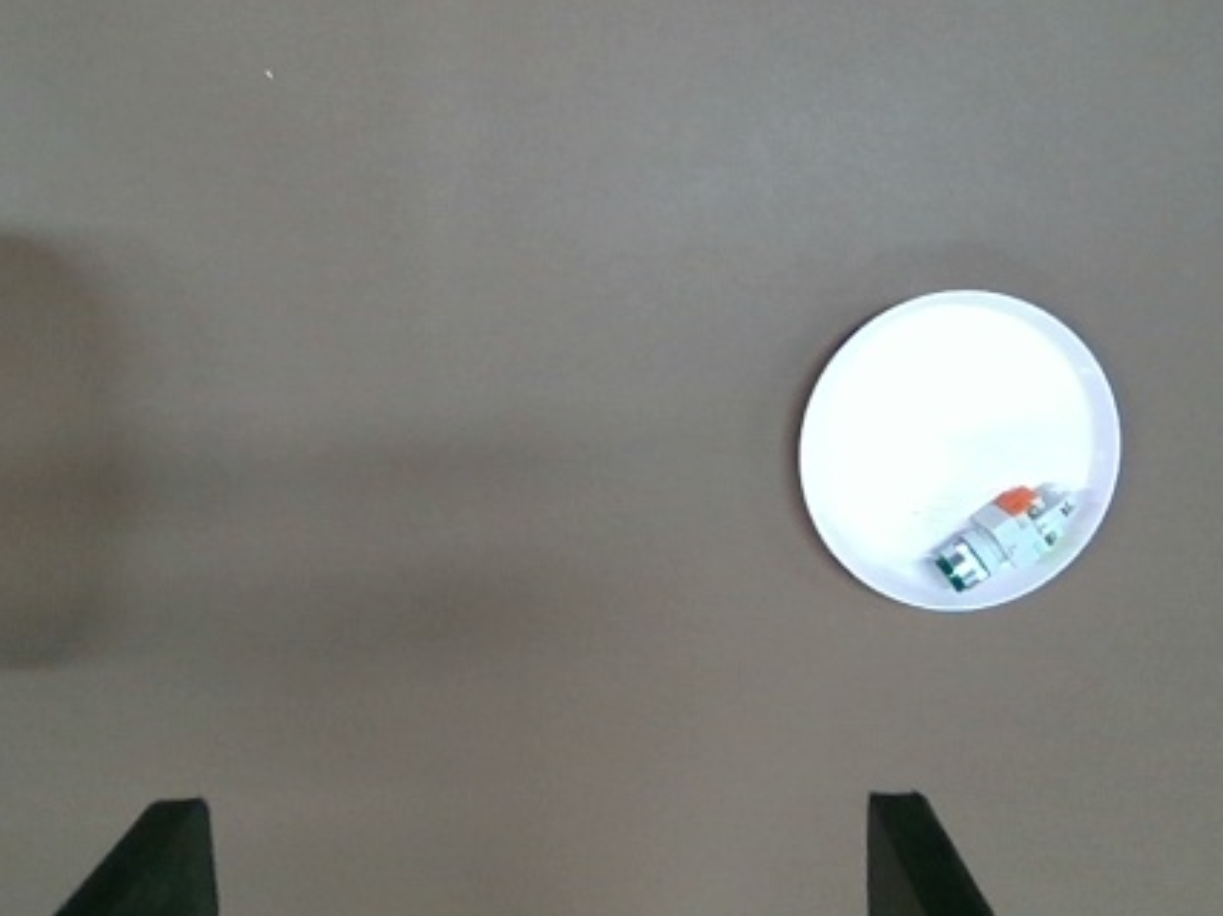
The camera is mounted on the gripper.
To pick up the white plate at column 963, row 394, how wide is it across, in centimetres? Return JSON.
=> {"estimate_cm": 18.3}
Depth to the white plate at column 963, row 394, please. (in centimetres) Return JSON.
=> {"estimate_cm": 64.1}
